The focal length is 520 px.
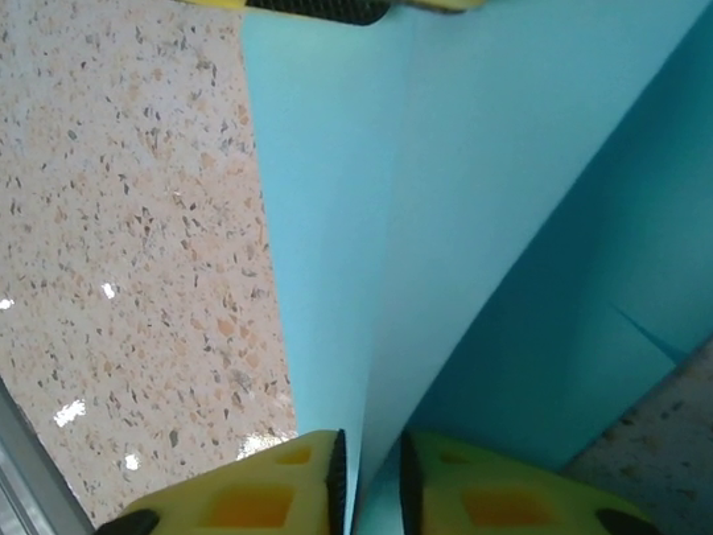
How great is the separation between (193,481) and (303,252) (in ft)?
0.15

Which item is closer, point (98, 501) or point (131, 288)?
point (131, 288)

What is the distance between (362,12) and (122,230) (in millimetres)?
91

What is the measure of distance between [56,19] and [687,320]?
0.17 meters

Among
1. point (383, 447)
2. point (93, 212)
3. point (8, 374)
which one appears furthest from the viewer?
point (8, 374)

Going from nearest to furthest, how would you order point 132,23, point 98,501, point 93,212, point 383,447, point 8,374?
point 383,447
point 132,23
point 93,212
point 98,501
point 8,374

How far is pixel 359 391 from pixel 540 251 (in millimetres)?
45

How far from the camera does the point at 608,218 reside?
69 millimetres

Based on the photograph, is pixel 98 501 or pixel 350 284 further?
pixel 98 501

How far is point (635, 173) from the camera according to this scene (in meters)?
0.07

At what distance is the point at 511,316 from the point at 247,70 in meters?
0.07

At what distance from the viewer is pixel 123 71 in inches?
5.11

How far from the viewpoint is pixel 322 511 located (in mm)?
65

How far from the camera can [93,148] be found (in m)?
0.14

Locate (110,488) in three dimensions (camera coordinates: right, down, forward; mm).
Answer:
(-77, 69, 163)

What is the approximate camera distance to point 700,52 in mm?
61

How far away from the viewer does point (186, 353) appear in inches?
5.14

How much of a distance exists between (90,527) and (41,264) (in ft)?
0.30

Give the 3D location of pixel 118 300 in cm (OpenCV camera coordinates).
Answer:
(-6.7, 0.9, 14.5)

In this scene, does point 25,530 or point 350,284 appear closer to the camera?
point 350,284

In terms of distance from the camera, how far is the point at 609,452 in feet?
0.25

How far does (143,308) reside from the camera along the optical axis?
139mm

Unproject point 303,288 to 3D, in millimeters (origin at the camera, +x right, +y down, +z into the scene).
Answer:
(-11, 4, 105)
